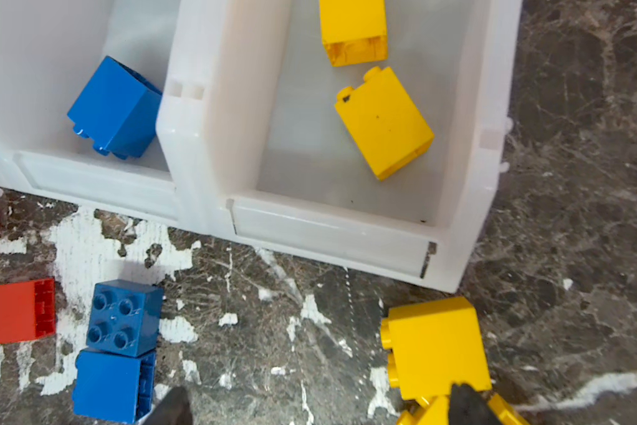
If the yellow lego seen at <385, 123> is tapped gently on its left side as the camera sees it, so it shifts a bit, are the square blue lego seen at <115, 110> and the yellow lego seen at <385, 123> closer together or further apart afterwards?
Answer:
Further apart.
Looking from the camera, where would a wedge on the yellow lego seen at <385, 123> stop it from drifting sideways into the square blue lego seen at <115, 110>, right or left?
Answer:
Left.
